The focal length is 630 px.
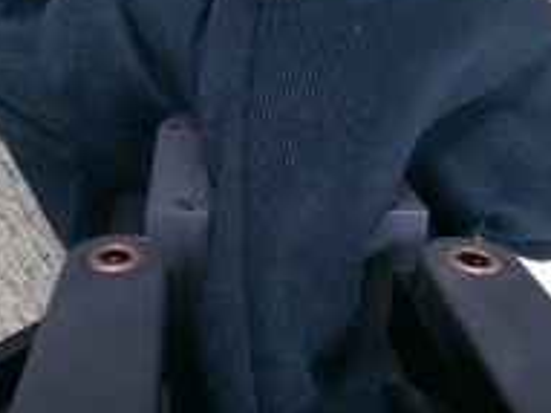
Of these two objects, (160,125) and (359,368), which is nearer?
(359,368)

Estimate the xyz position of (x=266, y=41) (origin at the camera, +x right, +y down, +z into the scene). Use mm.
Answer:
(-1, -24, 89)

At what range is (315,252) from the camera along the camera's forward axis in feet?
0.279

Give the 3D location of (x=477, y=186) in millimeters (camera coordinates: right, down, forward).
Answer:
(32, -3, 102)

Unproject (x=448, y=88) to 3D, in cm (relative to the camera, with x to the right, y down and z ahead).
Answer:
(2.5, -1.7, 9.3)

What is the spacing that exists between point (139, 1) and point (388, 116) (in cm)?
4.3

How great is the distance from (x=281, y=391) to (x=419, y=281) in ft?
0.072

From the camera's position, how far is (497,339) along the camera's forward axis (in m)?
0.068

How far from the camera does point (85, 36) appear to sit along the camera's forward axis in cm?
10.1

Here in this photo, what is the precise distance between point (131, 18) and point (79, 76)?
0.045ft

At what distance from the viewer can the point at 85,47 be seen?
0.332 feet

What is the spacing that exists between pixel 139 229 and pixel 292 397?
32 mm

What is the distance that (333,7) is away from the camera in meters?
0.090

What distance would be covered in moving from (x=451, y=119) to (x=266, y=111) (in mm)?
33

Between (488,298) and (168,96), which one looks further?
(168,96)

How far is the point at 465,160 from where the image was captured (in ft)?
0.333

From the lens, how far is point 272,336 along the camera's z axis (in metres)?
0.082

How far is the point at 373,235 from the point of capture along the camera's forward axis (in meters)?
0.089

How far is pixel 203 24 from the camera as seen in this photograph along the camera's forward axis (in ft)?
0.302

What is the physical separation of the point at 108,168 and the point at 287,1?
4.9cm

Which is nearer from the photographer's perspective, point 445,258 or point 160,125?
point 445,258
